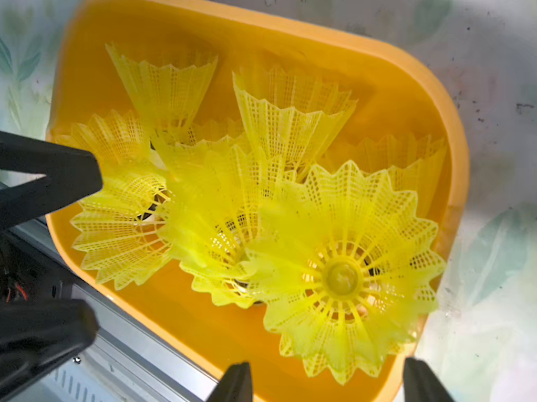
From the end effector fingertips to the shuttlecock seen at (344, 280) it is 44mm.
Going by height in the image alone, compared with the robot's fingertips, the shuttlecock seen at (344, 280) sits higher.
